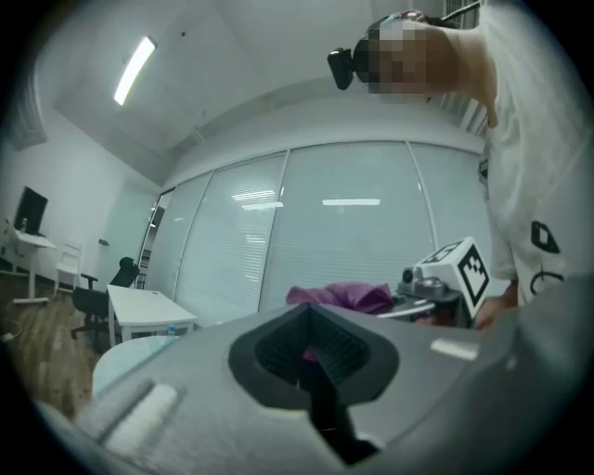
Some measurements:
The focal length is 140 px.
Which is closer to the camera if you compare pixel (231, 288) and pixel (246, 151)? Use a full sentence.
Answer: Of pixel (231, 288) and pixel (246, 151), the one in front from the camera's view is pixel (231, 288).
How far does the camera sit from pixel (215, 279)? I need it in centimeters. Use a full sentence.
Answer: In camera coordinates, pixel (215, 279) has a depth of 105.6 cm.
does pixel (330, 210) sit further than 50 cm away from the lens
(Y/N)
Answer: Y.
